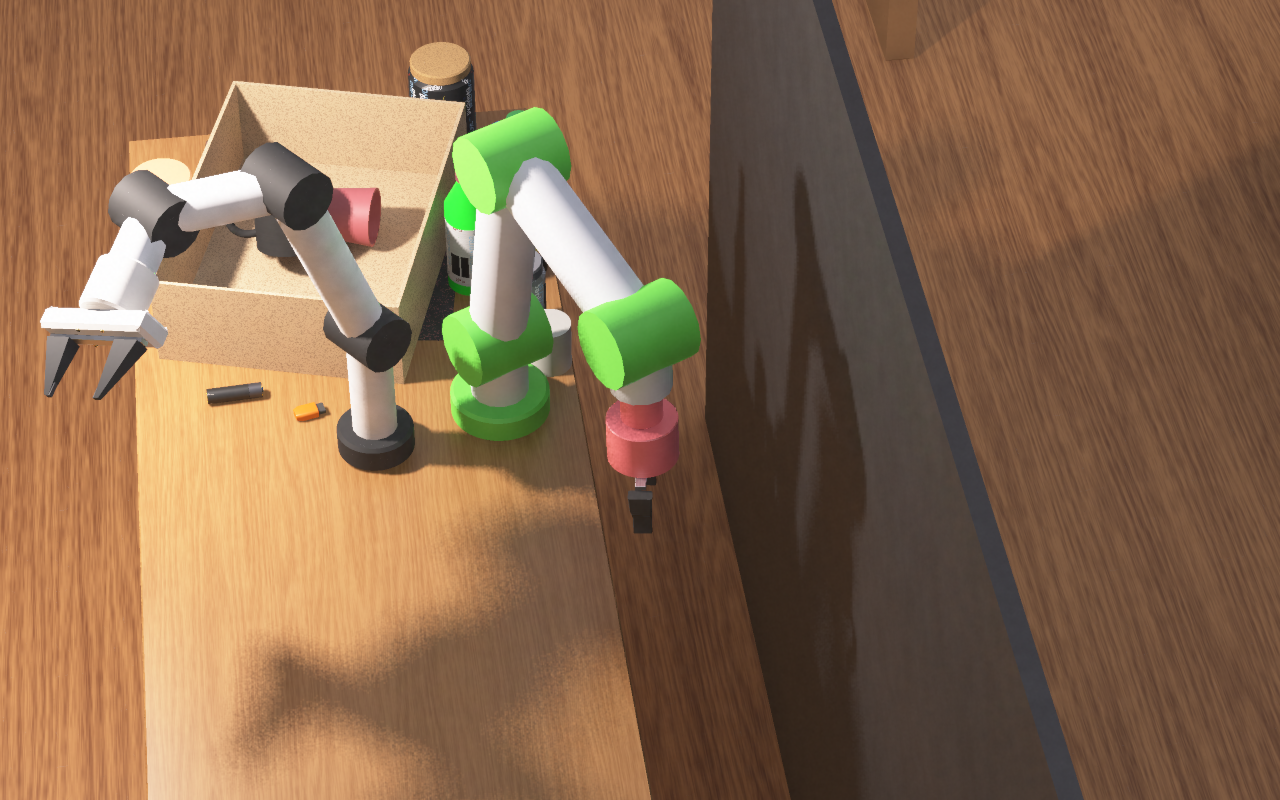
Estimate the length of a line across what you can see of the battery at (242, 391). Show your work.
True size ≈ 6.6 cm
Endpoints: (207, 396), (262, 389)
Size in the image = √((262 - 207)² + (396 - 389)²) = 55 px
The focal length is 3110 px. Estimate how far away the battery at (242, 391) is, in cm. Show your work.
Distance = focal length · true size / size in the image = 3110 · 6.6 / 55 = 373.2 cm
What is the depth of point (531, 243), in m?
3.447
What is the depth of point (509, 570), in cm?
347.5
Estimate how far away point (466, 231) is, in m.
3.754
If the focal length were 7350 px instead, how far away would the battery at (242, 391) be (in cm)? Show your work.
Distance = focal length · true size / size in the image = 7350 · 6.6 / 55 = 882.0 cm
